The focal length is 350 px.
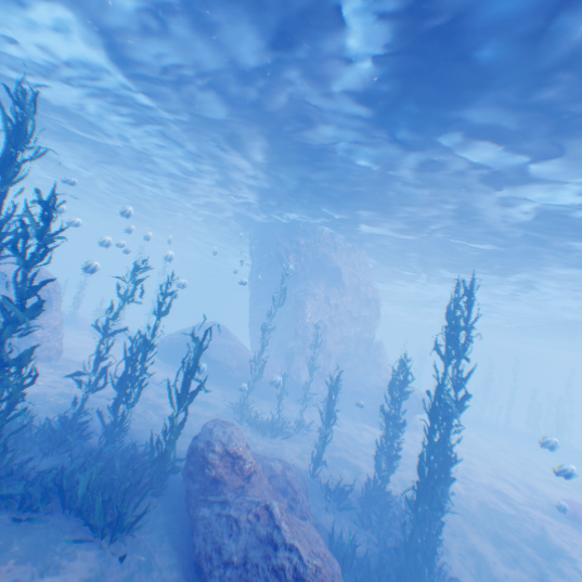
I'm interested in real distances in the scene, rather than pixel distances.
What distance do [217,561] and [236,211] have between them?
24215 millimetres

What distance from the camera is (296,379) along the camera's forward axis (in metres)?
23.5

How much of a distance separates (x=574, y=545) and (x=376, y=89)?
17893 mm

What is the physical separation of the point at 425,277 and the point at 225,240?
73.4 ft

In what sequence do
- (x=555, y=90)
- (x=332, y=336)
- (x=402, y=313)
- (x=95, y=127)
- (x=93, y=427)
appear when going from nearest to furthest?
(x=555, y=90)
(x=93, y=427)
(x=95, y=127)
(x=332, y=336)
(x=402, y=313)

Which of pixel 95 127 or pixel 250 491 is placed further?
pixel 95 127

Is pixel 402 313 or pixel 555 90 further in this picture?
pixel 402 313

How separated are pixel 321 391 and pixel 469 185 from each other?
16.3 meters

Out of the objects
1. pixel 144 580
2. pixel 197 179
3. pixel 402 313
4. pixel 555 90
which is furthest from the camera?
pixel 402 313

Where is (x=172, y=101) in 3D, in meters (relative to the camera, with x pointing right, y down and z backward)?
(-5.04, -8.12, -14.30)

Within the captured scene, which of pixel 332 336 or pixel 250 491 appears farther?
pixel 332 336

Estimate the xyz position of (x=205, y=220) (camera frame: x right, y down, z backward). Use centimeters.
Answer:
(-848, -706, -3386)

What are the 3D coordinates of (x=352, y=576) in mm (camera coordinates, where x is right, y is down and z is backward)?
(1603, 7384, -9472)

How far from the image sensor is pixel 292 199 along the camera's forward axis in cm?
2203

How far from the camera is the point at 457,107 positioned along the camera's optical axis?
1051 cm

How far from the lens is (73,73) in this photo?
14148 mm

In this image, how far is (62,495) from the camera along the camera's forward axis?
7257 mm

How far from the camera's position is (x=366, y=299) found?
28.3 metres

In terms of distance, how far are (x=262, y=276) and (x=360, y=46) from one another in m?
22.0

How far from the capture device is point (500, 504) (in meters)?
15.7

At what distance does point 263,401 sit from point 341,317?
862cm

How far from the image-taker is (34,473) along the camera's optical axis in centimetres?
833

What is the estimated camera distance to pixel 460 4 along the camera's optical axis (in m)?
7.44
